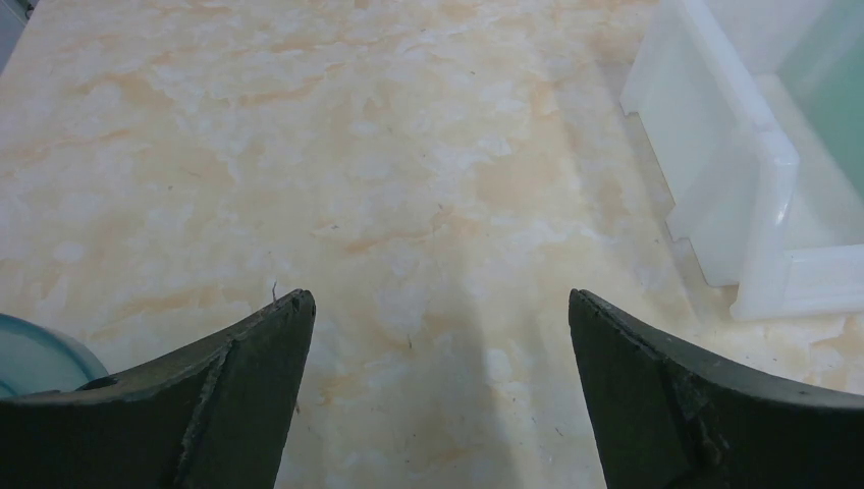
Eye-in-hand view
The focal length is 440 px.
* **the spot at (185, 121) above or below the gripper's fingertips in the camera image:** Above
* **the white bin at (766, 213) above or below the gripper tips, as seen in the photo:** Above
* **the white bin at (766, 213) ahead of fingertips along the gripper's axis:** 32mm
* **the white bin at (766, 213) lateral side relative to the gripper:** Right
